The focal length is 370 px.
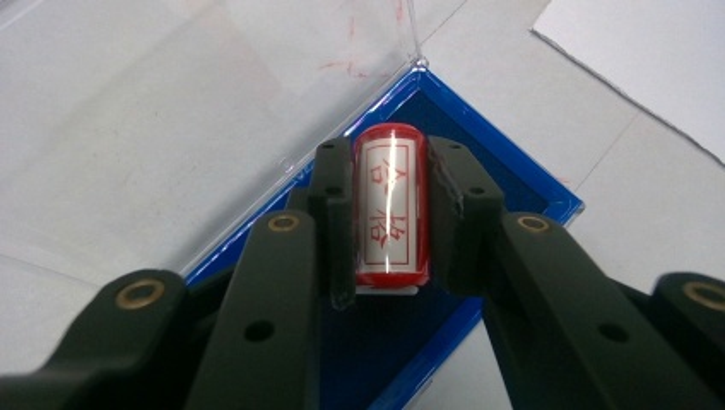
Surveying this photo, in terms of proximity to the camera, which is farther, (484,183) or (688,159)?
(688,159)

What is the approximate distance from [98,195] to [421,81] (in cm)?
14.0

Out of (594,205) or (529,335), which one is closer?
(529,335)

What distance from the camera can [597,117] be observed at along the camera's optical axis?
0.521 ft

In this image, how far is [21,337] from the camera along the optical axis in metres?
0.140

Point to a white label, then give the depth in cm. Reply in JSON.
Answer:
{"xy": [390, 205], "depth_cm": 10.3}

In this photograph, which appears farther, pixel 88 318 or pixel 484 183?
pixel 484 183

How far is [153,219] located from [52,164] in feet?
0.168

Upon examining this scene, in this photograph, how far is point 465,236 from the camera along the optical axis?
8.5cm

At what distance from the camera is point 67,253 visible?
0.481 ft

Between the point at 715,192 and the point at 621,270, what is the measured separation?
54 millimetres

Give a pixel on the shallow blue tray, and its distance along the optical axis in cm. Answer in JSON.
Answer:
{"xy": [513, 183], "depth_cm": 13.8}

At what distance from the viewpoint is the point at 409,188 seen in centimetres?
10.5

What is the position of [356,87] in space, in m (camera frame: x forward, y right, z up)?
(0.162, -0.002, 0.051)

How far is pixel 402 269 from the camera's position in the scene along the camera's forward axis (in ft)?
0.332

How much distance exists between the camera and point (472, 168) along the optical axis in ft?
0.310

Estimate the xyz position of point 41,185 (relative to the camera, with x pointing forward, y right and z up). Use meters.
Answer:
(0.153, -0.133, 0.008)

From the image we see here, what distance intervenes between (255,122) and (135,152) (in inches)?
2.05

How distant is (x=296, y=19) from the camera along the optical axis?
17.0cm
